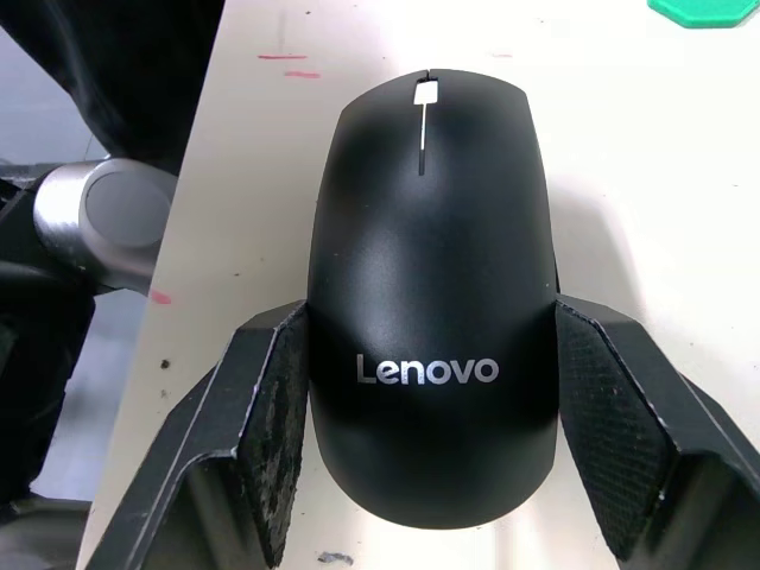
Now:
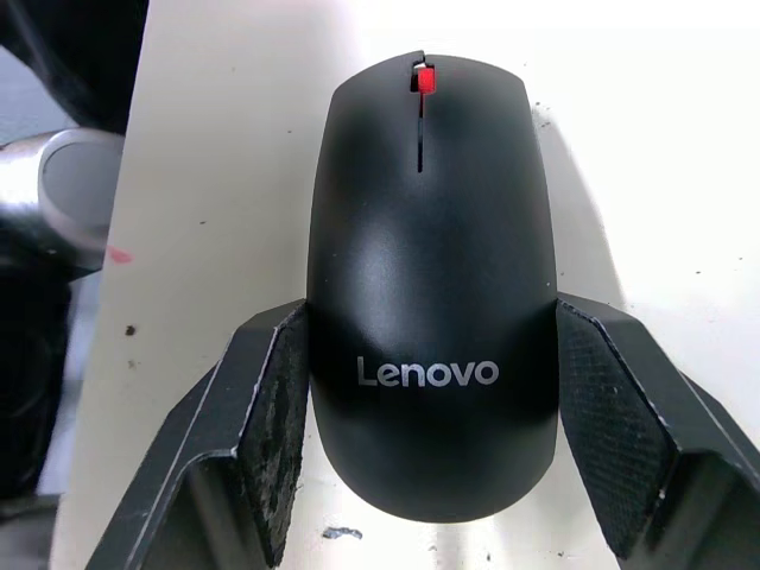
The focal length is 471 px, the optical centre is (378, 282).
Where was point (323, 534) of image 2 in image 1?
[319, 558]
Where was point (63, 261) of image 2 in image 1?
[91, 277]
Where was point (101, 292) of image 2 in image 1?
[142, 330]
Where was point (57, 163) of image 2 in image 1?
[100, 189]
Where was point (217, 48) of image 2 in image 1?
[265, 119]
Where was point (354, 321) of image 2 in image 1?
moved
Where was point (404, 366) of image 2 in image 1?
moved
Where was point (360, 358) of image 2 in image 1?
moved
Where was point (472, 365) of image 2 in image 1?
moved
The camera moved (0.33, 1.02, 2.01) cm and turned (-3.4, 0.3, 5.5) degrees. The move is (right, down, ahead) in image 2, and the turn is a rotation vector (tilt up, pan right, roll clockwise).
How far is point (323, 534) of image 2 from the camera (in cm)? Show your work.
Same point in image 1: (319, 558)
Lens distortion: small
Corrected for the turn = (319, 558) rotated by (3.4, -0.3, -5.5) degrees = (343, 526)
Disparity in x = 343 - 323 = 20 px
Pixels from centre = 343 - 378 = -35 px
Depth = (focal length * move right - pixels from centre * move ahead) / disparity = (471 * 0.33 - (-35) * 2.01) / 20 = (155.43 - (-70.35)) / 20 = 225.78 / 20 = 11.3 cm
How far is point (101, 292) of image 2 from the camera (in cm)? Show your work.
Same point in image 1: (142, 330)
Lens distortion: small
Corrected for the turn = (142, 330) rotated by (3.4, -0.3, -5.5) degrees = (145, 324)
Disparity in x = 145 - 101 = 44 px
Pixels from centre = 145 - 378 = -233 px
Depth = (focal length * move right - pixels from centre * move ahead) / disparity = (471 * 0.33 - (-233) * 2.01) / 44 = (155.43 - (-468.33)) / 44 = 623.76 / 44 = 14.2 cm
